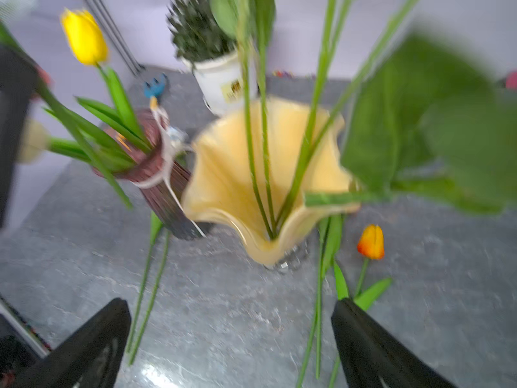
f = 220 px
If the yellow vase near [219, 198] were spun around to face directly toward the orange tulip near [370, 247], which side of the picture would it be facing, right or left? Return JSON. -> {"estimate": "right"}
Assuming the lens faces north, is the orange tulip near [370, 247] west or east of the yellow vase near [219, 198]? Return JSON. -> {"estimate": "east"}
